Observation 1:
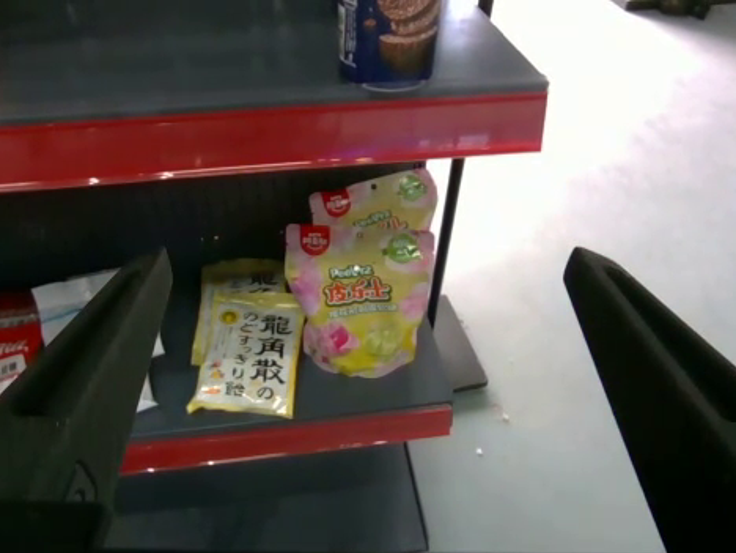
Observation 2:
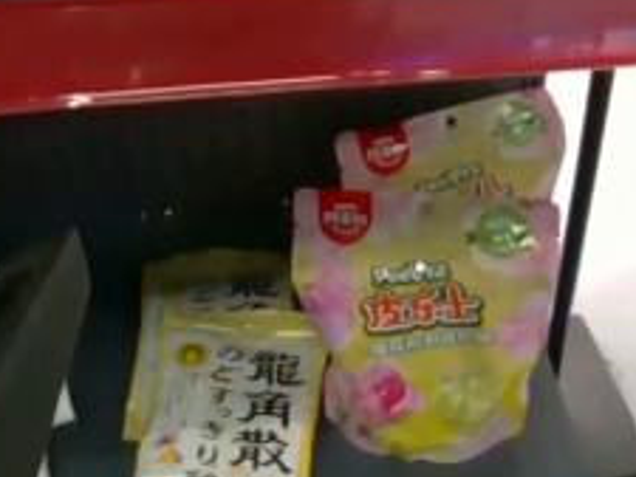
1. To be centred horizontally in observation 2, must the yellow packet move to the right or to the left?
Left
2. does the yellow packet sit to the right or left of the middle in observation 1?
Left
